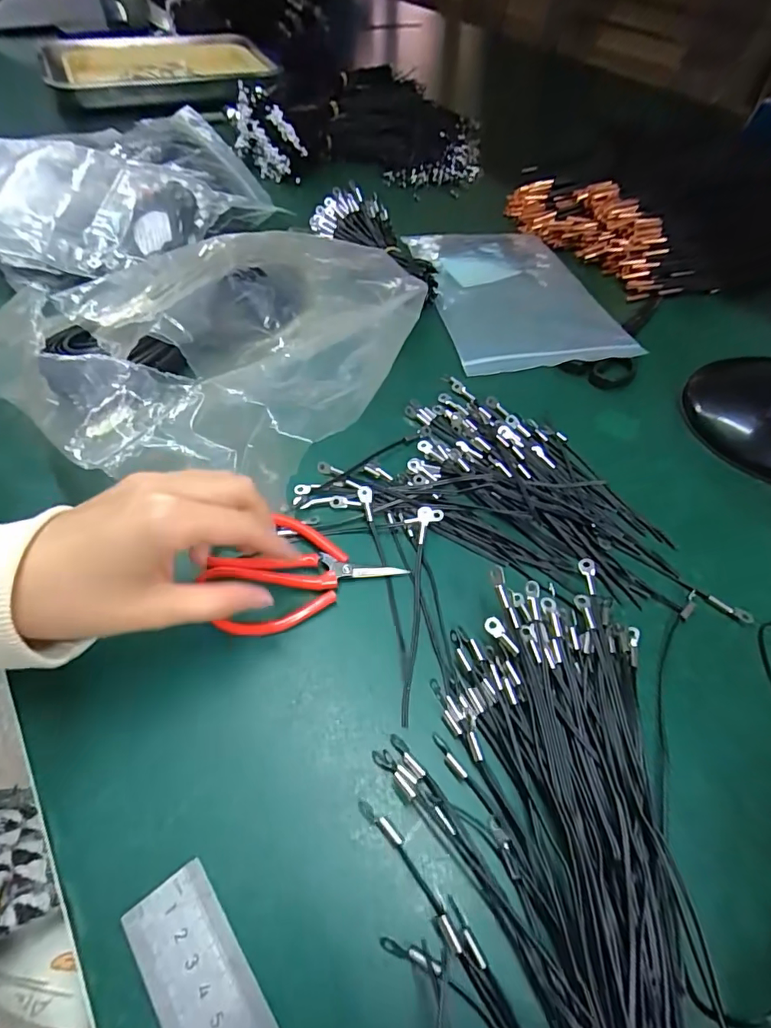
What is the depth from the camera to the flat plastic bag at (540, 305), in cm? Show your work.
Edge pixels: (405, 238), (645, 353)
Physical size across the line of sight ≈ 25.3 cm
Apparent size = sqrt((645 - 405)^2 + (353 - 238)^2) = 266 px
Focal length ≈ 500 px
Distance from the camera = focal length * physical size / apparent size = 500 * 25.3 / 266 = 47.6 cm
